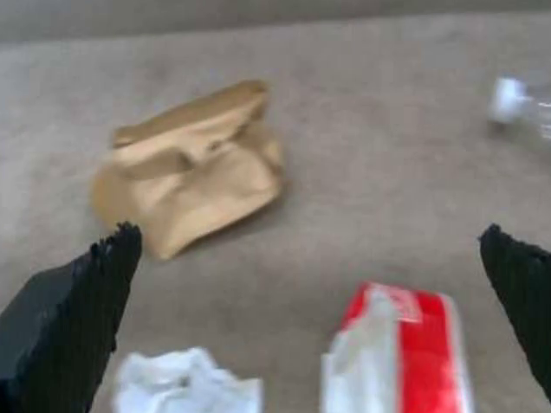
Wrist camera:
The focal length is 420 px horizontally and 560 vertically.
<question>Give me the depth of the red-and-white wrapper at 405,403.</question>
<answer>roughly 10.3 inches</answer>
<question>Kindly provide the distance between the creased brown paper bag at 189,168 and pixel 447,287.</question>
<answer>roughly 9.1 inches</answer>
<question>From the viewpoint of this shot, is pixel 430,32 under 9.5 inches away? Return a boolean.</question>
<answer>false</answer>
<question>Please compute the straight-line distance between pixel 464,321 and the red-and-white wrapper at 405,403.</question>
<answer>roughly 3.8 inches</answer>
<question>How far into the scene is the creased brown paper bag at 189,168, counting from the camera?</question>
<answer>roughly 14.5 inches</answer>
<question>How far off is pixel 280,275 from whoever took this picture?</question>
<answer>roughly 14.0 inches</answer>
